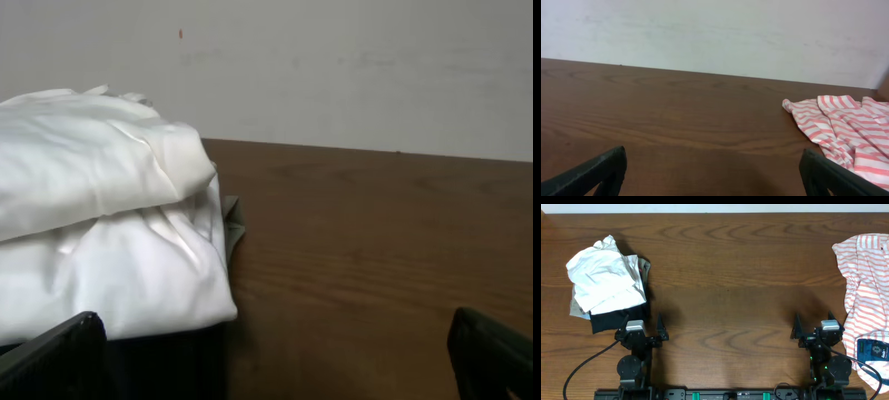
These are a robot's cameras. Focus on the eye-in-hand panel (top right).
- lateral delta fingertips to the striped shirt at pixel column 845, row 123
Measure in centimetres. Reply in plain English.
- The horizontal offset in the image from the tool tip to the striped shirt at pixel column 845, row 123 is 29.9 centimetres right.
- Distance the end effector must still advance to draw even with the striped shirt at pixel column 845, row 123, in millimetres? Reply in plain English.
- The remaining forward travel before the fingers are even with the striped shirt at pixel column 845, row 123 is 268 millimetres.
